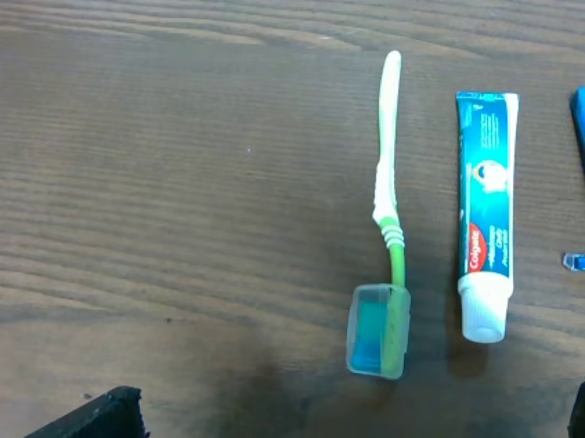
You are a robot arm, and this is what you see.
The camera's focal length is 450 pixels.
Quick one: down or up in the image to get the gripper clear of the toothpaste tube at [487, 109]?
down
Suppose the toothpaste tube at [487, 109] doesn't move. Would the gripper need to move left to come in line with it? Write 1 for yes and 0 for no.
0
